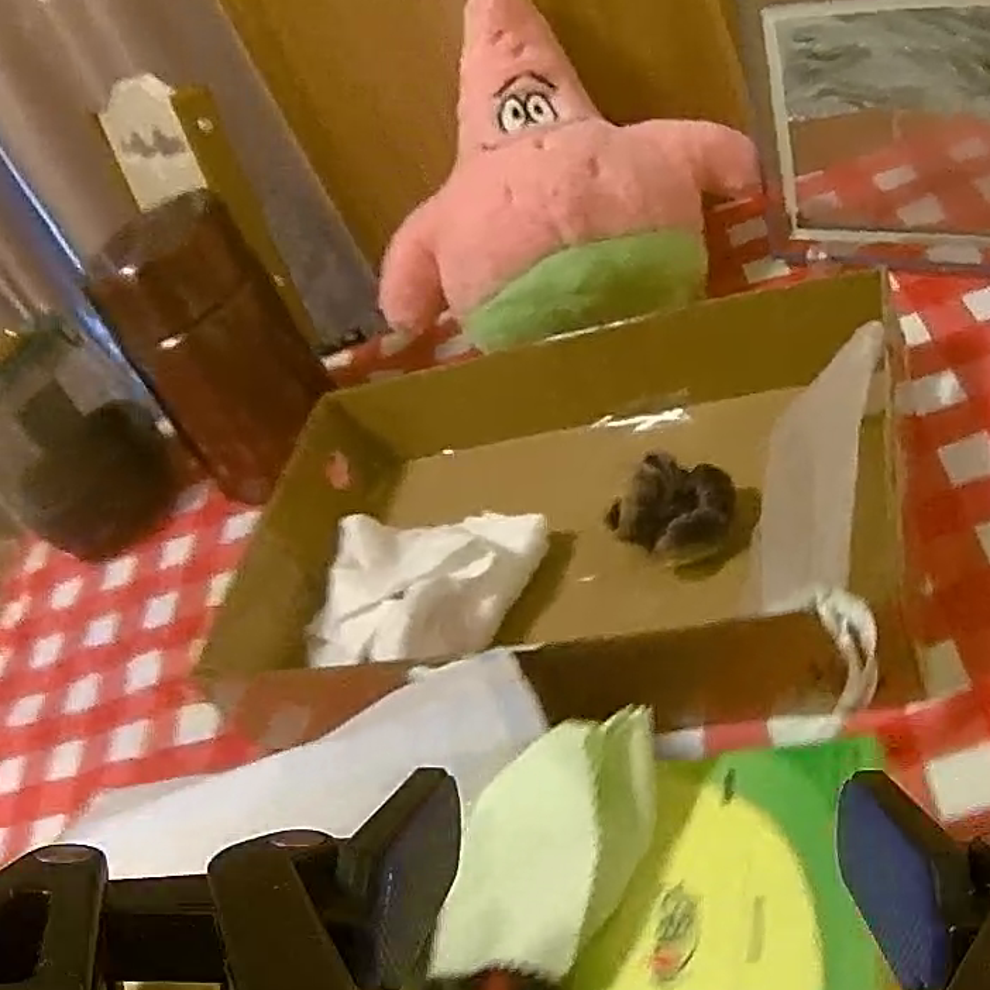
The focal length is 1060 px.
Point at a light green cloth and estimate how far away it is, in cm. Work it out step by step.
Location: (561, 828)
Edge pixels: (520, 970), (587, 722)
Apparent span = sqrt((587 - 520)^2 + (970 - 722)^2) = 257 px
True span: about 7.3 cm
Distance from the camera = focal length * true span / apparent span = 1060 * 7.3 / 257 = 30.1 cm
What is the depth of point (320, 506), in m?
0.587
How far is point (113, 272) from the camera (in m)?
0.576
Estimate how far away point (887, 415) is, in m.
0.426
